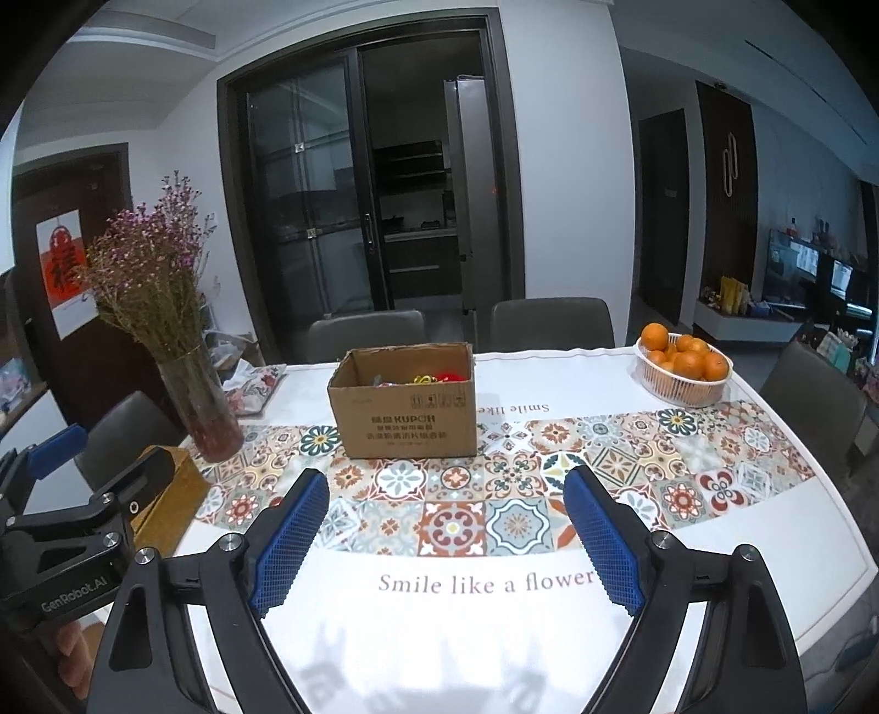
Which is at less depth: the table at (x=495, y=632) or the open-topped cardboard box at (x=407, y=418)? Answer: table
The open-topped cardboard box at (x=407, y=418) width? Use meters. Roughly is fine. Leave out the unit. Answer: 0.23
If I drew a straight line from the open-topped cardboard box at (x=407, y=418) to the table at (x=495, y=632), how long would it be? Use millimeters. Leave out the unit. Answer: 338
